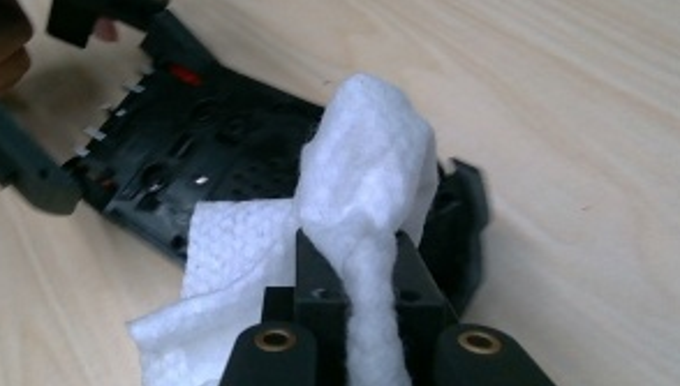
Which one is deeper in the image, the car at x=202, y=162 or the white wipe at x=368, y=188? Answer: The car
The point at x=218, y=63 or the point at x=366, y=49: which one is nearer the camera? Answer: The point at x=218, y=63
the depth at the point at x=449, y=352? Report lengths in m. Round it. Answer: 0.07 meters
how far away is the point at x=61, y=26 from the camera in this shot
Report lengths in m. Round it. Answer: 0.21 meters
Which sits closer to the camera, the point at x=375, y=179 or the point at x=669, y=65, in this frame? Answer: The point at x=375, y=179
